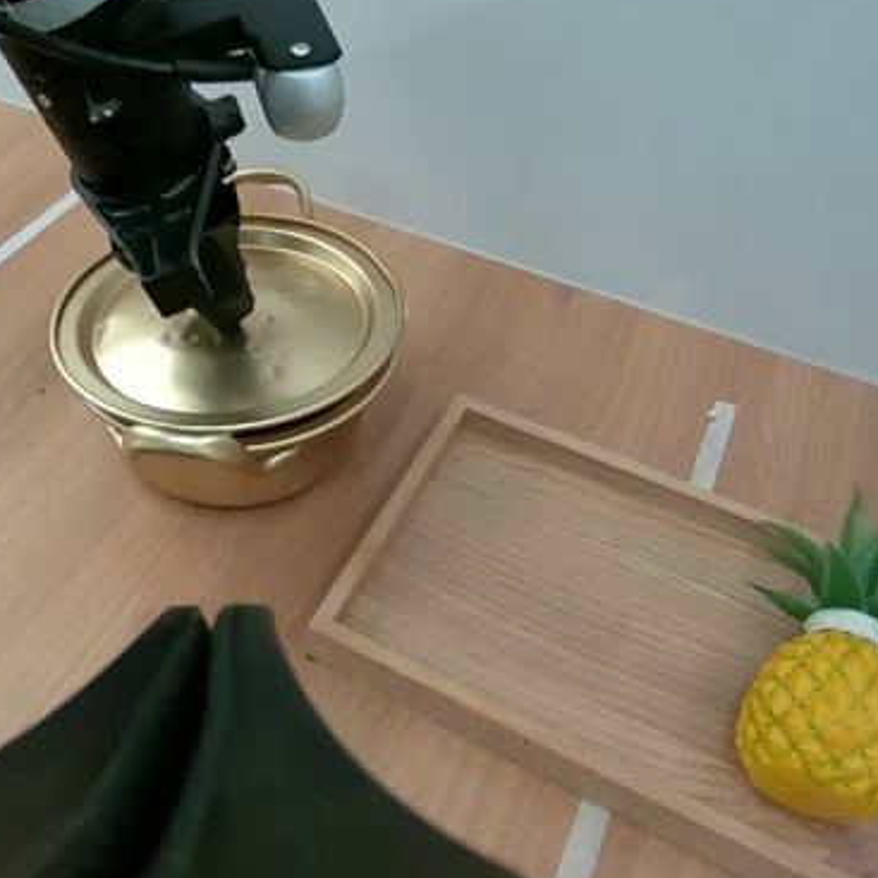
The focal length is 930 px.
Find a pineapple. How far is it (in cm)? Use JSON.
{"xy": [826, 738], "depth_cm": 32.0}
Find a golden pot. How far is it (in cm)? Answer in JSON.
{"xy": [226, 419], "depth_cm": 39.8}
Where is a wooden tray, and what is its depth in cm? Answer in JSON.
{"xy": [544, 594], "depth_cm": 42.1}
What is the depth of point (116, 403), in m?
0.408
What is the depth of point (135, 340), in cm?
44.3
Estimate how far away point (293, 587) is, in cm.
43.2
